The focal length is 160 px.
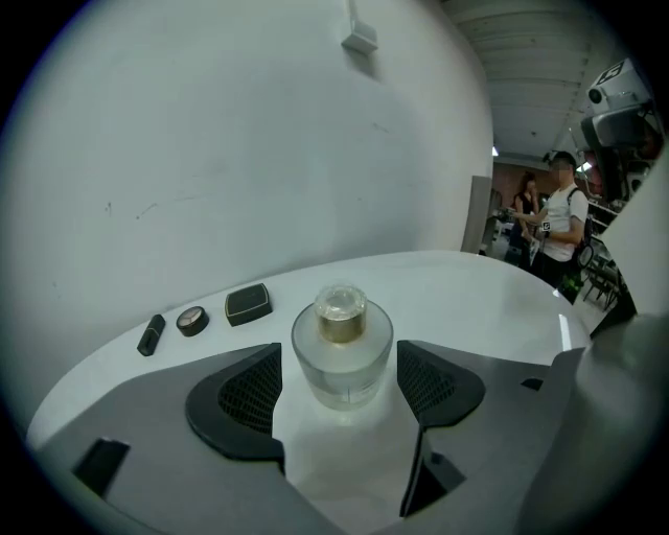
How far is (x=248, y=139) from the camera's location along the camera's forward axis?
20.4 cm

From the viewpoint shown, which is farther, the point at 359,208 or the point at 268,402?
the point at 359,208

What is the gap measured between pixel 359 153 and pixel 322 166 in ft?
0.350

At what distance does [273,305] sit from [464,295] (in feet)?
1.055

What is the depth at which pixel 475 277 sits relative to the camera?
272 millimetres

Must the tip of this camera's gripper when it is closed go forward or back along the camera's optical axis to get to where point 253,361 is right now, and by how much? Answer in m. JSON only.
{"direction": "back", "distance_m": 0.048}

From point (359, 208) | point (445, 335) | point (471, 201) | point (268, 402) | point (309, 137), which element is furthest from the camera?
point (471, 201)

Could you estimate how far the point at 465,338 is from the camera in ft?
0.514

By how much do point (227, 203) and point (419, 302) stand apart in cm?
35.6

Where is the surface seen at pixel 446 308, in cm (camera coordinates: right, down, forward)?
(16.6, 6.3, 20.7)

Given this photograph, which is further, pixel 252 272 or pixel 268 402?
pixel 252 272

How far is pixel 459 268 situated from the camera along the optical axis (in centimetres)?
31.0

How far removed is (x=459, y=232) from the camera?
35.12 inches

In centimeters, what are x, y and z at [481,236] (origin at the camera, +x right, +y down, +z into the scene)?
(102.7, -21.8, 88.2)

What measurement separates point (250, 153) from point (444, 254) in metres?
0.495

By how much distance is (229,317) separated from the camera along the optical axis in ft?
0.612

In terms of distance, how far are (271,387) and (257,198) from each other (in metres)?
0.284

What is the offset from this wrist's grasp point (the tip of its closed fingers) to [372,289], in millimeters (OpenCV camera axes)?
(53, -15, 153)

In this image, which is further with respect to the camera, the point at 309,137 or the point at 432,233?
the point at 432,233

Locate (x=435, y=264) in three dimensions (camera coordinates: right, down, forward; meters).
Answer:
(0.226, -0.005, 0.329)

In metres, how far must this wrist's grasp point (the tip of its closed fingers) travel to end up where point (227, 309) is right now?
0.187

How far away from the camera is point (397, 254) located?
388mm

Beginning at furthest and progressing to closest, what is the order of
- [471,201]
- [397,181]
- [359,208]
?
[471,201], [397,181], [359,208]

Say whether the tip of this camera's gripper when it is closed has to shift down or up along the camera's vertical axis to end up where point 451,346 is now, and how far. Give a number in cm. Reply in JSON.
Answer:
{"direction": "down", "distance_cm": 4.1}

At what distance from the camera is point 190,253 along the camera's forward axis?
8.56 inches

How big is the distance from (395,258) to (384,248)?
127 millimetres

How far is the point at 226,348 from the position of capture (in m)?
0.162
